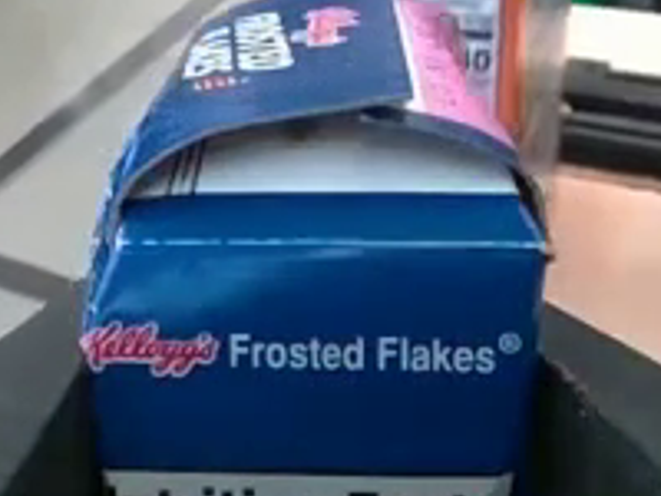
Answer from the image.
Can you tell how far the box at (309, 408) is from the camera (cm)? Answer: 8.4
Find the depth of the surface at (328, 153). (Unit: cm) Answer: 8.5
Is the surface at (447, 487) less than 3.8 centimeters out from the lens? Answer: No.
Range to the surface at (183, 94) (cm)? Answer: 9.1
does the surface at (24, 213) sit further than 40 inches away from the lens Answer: Yes.
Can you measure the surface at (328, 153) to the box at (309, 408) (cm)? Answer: 2.0
